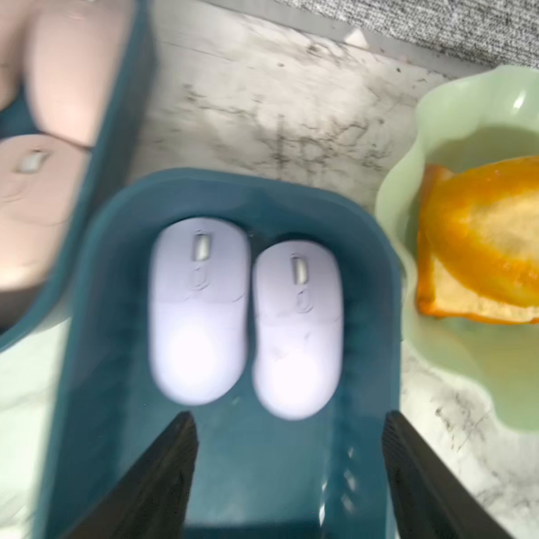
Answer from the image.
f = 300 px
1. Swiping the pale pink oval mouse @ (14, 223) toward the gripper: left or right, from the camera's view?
Right
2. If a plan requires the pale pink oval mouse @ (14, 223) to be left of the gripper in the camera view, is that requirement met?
Yes
